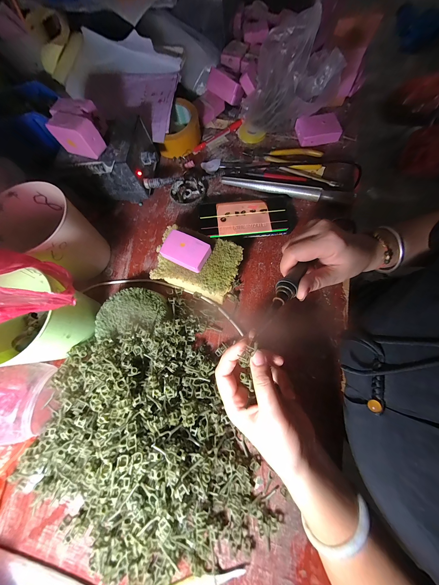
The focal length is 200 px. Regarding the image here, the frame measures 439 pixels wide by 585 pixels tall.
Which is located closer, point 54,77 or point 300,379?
point 300,379

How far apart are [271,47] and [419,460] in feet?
1.60

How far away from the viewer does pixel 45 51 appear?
1.355 feet

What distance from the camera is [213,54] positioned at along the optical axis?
1.416 feet

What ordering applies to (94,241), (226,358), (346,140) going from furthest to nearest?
1. (346,140)
2. (94,241)
3. (226,358)

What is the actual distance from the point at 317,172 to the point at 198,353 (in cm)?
41.3

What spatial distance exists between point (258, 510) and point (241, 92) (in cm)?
71.0

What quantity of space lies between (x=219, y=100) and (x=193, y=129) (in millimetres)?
108

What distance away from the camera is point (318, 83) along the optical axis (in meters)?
0.28

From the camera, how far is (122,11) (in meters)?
0.35

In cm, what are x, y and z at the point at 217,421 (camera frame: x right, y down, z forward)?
(-0.3, 16.1, 25.7)

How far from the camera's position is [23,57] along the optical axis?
0.41 m

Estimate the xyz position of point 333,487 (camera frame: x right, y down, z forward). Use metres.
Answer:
(0.110, 0.189, 0.201)

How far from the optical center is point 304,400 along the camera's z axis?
0.28 m

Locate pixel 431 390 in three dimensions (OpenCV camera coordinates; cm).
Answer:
(16.7, 7.7, 16.2)

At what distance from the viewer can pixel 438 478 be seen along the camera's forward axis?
148 millimetres

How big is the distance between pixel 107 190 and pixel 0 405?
351mm

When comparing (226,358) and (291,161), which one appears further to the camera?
(291,161)

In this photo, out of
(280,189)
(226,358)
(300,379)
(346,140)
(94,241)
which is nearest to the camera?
(226,358)

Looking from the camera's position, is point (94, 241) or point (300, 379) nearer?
point (300, 379)

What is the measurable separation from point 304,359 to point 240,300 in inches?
5.08

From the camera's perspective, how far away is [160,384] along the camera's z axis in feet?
0.86

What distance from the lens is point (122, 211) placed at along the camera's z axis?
39.7 centimetres
